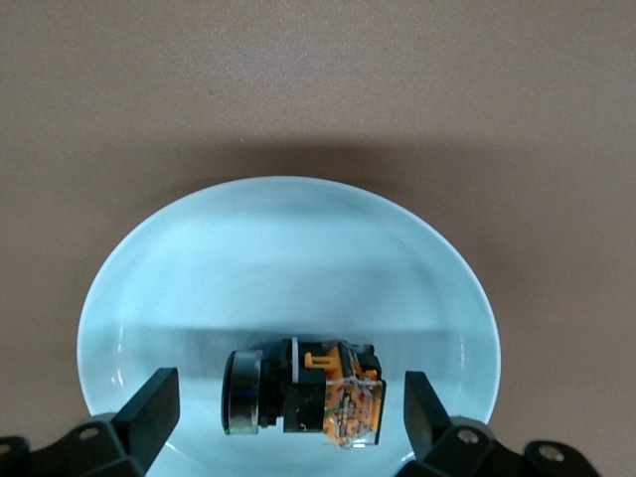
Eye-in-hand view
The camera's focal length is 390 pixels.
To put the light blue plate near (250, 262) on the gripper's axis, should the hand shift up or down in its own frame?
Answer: up
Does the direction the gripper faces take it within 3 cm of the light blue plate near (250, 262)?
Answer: no
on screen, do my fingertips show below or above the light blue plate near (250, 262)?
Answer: below
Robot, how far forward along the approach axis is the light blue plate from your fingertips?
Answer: 1.5 cm
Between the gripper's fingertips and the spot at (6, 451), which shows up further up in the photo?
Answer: the gripper's fingertips
